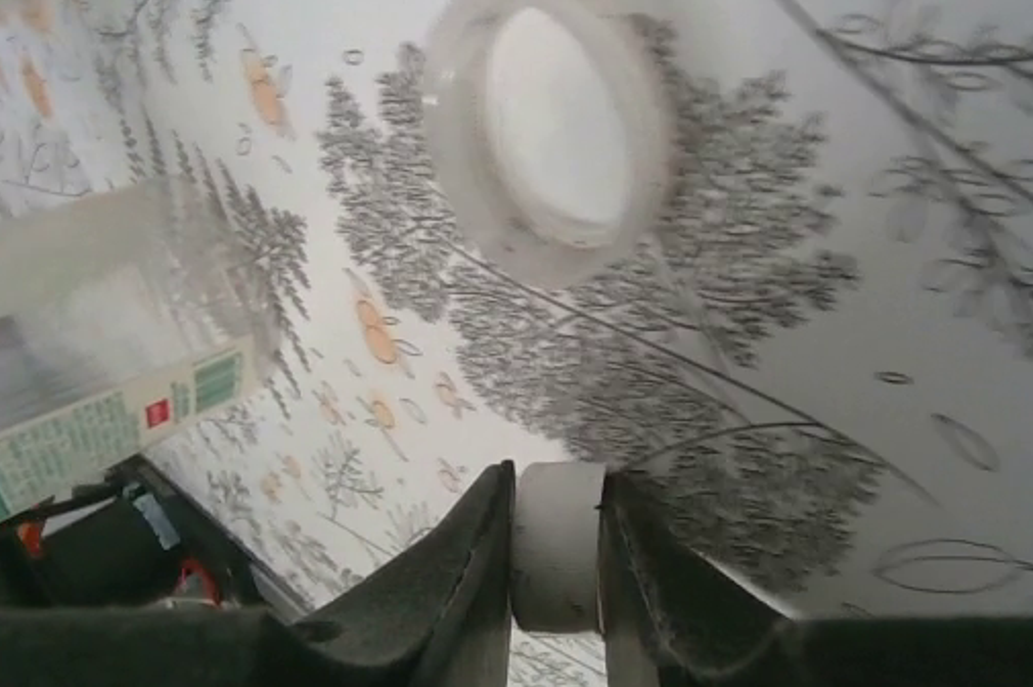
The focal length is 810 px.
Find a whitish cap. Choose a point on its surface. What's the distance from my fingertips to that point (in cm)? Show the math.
Where the fingertips would meet: at (557, 489), depth ~ 14.9 cm
Whitish cap: at (559, 553), depth ~ 13.6 cm
Forward = object depth - fingertip depth = 13.6 - 14.9 = -1.3 cm
Right of the fingertips ~ 0.1 cm
Down from the fingertips ~ 0.9 cm
Straight-line distance = sqrt(forward**2 + right**2 + down**2) = sqrt((-1.3)**2 + 0.1**2 + 0.9**2) = 1.6 cm
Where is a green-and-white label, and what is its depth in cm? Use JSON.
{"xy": [66, 418], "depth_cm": 19.4}
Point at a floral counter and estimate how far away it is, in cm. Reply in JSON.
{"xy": [972, 328], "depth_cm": 9.0}
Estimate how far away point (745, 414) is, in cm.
12.0
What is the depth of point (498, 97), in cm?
12.6
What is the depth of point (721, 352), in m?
0.118
